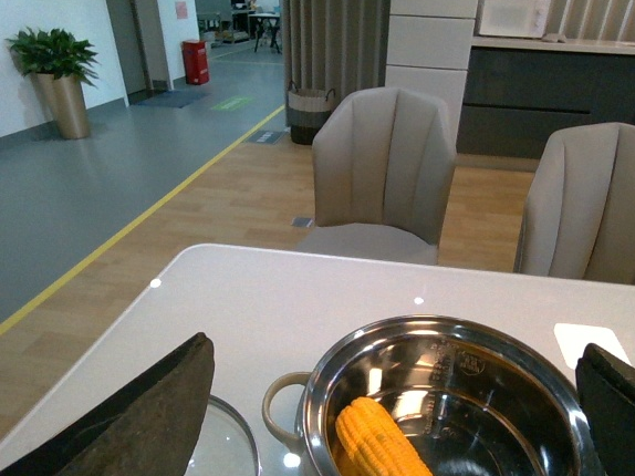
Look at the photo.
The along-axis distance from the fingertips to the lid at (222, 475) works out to 0.201m.
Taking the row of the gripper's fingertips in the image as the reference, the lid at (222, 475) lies below it.
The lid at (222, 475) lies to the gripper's left.
